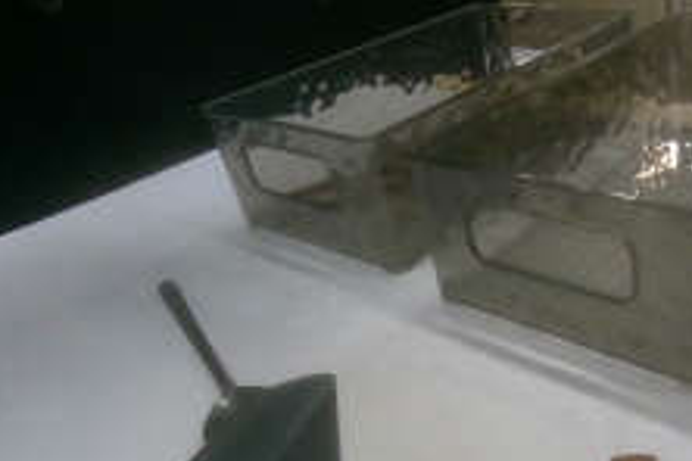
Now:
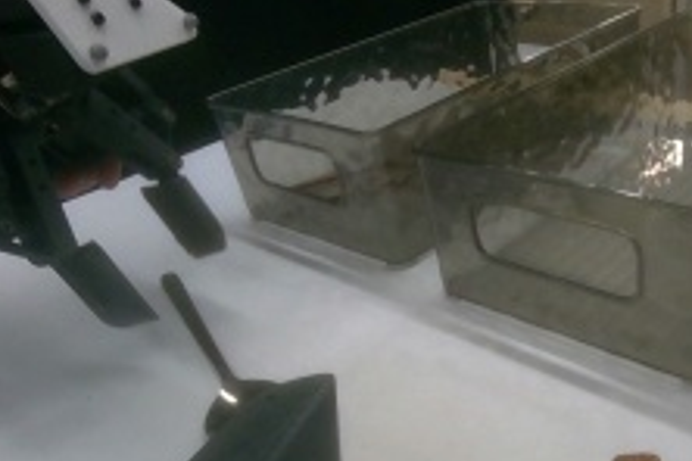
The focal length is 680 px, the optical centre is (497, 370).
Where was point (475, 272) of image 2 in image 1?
[471, 276]
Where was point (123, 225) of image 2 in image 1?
[122, 234]
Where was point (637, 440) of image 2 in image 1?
[634, 442]
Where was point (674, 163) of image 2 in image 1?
[669, 165]
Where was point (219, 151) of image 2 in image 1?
[215, 159]
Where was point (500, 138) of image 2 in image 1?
[494, 142]
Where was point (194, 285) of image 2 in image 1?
[191, 292]
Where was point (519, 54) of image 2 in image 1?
[513, 58]
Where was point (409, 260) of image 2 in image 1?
[406, 265]
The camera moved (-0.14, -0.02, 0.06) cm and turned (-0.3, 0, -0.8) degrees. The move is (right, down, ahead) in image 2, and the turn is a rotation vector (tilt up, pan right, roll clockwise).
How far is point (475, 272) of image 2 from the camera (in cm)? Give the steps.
Match in image 1: (471, 276)
Lens distortion: small
Without the rotation = (471, 276) rotated by (0.3, 0, 0.8) degrees = (472, 272)
Shift in x = 472 - 475 = -3 px, too small to triangulate
Estimated depth ~ 32.0 cm
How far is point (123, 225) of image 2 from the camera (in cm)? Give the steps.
Match in image 1: (122, 234)
Lens distortion: small
Without the rotation = (122, 234) rotated by (0.3, 0, 0.8) degrees = (124, 225)
Shift in x = 124 - 123 = 1 px, too small to triangulate
Estimated depth ~ 46.3 cm
